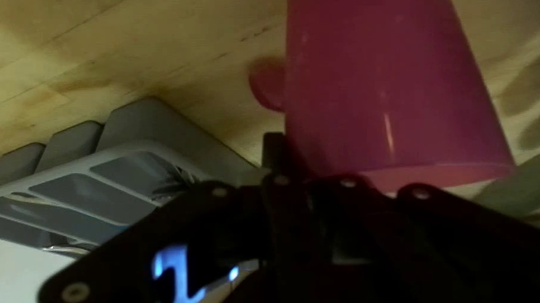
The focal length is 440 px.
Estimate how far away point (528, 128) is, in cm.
29.6
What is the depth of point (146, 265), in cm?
9.2
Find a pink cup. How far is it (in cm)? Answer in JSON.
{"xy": [380, 97], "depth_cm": 13.7}
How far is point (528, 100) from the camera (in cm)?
26.6
